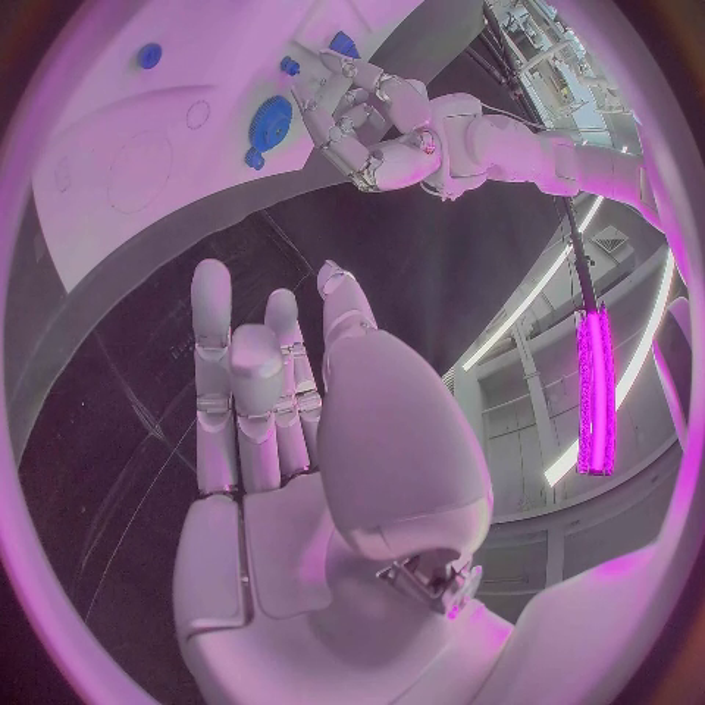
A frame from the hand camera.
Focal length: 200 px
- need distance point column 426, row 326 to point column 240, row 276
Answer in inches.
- 37.4 in
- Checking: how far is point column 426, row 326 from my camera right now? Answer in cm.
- 104.3 cm
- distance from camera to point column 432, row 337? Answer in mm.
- 1066 mm
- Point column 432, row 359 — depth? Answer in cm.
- 112.8 cm
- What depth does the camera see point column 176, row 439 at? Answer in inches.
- 19.9 in
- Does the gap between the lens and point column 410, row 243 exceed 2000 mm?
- no
